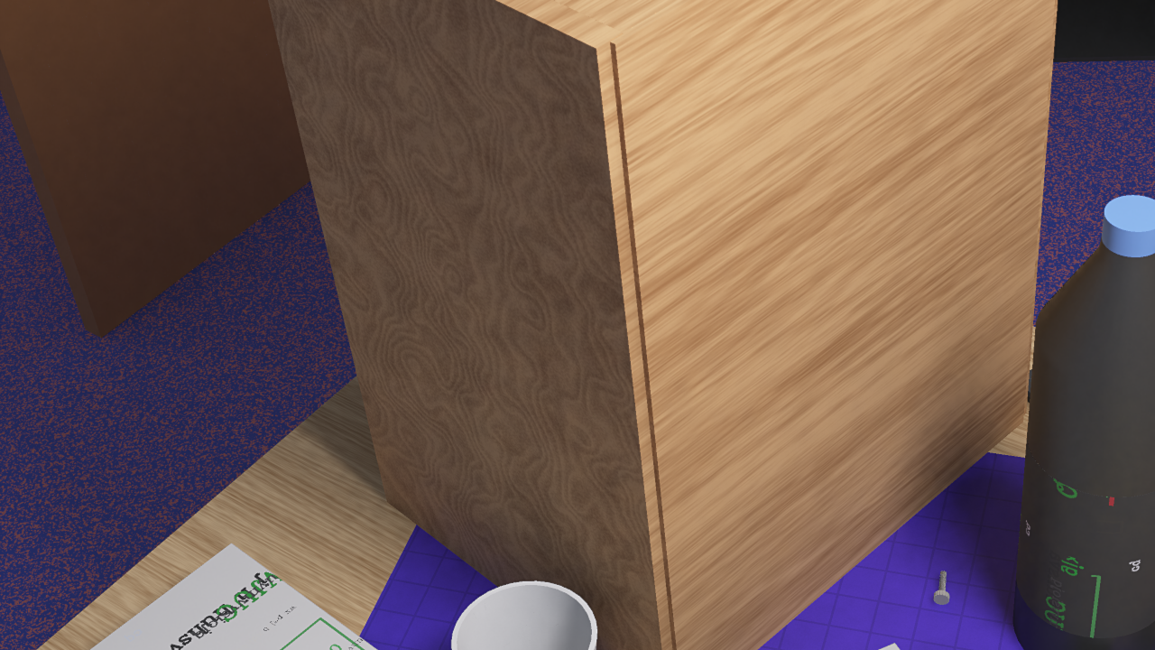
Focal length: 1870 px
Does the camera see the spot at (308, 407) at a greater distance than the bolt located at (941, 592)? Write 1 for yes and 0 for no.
1
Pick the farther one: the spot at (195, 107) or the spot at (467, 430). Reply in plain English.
The spot at (195, 107) is further.
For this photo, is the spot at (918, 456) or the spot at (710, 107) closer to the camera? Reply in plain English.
Pretty sure it's the spot at (710, 107).
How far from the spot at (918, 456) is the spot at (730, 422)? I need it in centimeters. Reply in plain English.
Somewhere around 21.9 cm.
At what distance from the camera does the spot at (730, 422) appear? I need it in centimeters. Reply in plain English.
Its depth is about 100.3 cm.
